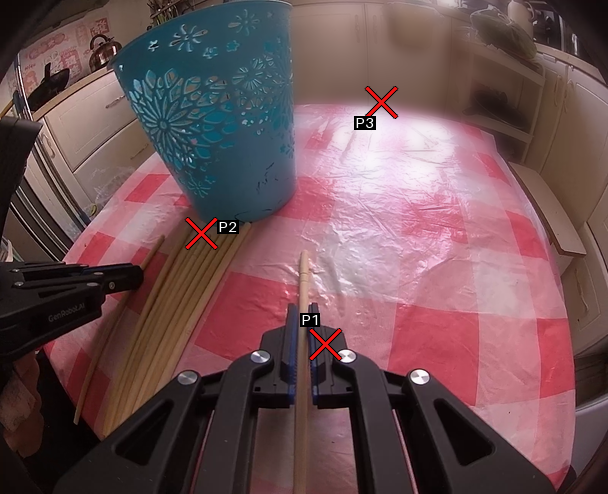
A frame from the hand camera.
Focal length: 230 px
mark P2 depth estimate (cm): 18.5
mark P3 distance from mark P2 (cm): 106.7
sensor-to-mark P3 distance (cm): 87.0
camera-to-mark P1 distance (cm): 9.0
